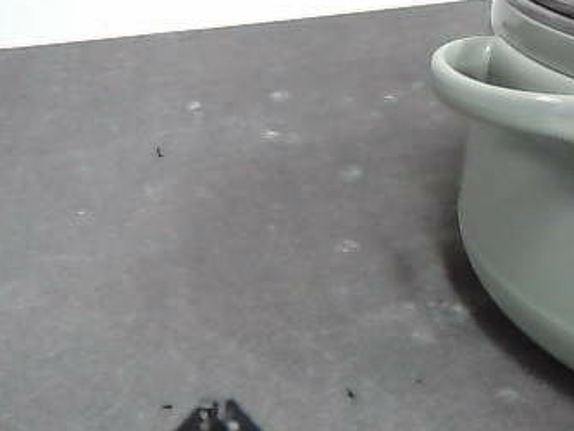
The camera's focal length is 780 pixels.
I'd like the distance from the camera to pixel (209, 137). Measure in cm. Its depth is about 54.1 cm.
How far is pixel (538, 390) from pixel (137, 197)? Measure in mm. Just about 257 mm.
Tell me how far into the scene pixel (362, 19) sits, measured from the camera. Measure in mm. That's 751 mm.
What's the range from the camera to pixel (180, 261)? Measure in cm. 40.2 cm.
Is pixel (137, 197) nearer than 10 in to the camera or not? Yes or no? No
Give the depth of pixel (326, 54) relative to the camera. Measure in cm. Somewhere near 67.2 cm.
